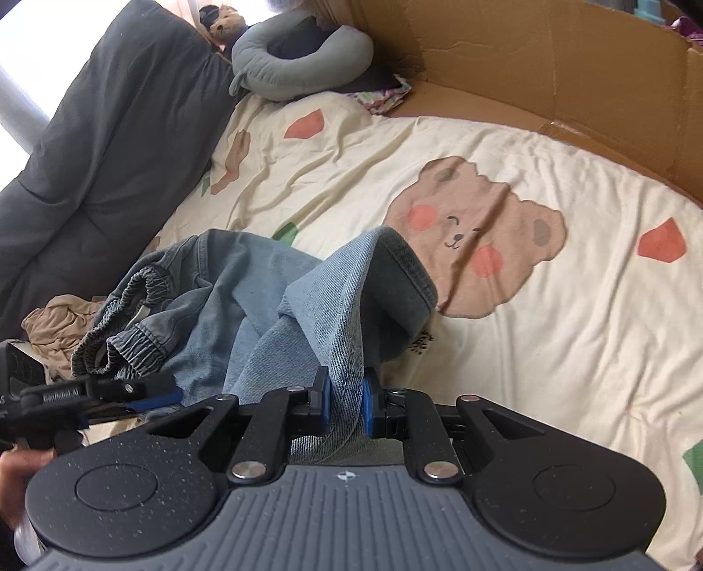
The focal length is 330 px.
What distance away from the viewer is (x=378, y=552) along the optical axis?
37 mm

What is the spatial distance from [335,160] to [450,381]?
1.246 feet

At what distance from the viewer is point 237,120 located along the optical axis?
0.593 m

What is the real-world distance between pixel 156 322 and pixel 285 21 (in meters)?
0.666

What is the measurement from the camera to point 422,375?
289 mm

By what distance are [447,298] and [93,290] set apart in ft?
2.454

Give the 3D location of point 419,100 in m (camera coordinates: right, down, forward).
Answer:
(0.138, -0.388, 0.544)

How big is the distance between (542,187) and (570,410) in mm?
255

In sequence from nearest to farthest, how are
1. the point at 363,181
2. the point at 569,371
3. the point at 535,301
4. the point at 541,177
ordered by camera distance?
the point at 569,371 → the point at 535,301 → the point at 541,177 → the point at 363,181

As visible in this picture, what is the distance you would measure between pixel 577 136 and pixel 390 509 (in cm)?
54.0

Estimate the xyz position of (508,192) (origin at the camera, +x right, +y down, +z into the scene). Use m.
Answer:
(0.190, -0.127, 0.340)

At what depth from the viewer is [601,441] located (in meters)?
0.192

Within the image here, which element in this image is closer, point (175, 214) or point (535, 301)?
point (535, 301)

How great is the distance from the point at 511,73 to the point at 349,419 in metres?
0.565

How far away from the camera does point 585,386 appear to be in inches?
8.67

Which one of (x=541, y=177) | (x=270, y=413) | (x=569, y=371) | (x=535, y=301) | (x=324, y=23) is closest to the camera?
(x=270, y=413)

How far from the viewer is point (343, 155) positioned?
488 millimetres

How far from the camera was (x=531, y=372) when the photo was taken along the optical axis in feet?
0.817

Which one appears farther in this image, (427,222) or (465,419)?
(427,222)

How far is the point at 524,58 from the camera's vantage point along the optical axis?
0.345 meters

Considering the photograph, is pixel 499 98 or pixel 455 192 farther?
pixel 499 98

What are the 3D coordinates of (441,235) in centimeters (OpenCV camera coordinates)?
(10.4, -7.1, 35.0)

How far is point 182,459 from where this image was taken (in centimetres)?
5.5
